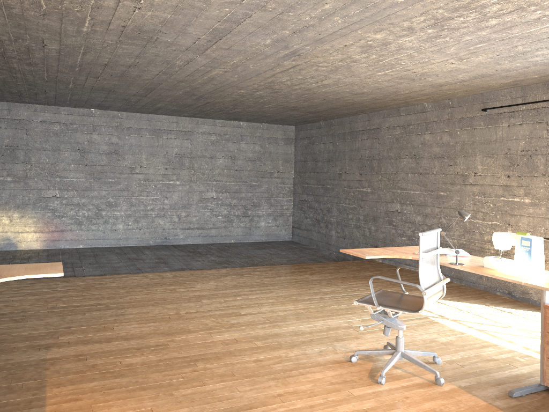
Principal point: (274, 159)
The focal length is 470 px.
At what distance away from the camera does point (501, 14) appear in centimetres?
325

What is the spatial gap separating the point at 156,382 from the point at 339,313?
2.23m

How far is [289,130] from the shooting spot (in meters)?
10.7

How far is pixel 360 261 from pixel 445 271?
61.7 inches

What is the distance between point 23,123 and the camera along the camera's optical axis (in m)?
8.44

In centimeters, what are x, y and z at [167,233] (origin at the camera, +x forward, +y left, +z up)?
(950, 215, -148)

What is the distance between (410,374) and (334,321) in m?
1.25

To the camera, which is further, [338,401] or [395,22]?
[395,22]

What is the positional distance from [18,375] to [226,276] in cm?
339

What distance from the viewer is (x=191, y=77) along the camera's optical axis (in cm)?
569

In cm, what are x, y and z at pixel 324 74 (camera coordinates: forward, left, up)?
(532, -56, 96)

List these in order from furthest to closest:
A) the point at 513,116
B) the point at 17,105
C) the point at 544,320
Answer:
1. the point at 17,105
2. the point at 513,116
3. the point at 544,320

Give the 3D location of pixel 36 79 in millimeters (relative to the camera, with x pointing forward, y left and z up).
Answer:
(6136, 3090, 1041)

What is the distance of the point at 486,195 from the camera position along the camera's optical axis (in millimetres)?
6002

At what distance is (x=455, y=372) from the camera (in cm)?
338

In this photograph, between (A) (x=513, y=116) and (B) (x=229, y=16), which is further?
(A) (x=513, y=116)

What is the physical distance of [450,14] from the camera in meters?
3.27

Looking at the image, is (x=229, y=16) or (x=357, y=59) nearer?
(x=229, y=16)

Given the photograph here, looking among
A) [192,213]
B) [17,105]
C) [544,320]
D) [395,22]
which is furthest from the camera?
[192,213]

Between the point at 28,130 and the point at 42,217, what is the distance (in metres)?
1.58

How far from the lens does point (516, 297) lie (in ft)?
18.2

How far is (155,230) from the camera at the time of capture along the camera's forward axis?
9.41 m

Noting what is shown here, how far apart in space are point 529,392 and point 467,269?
84 cm
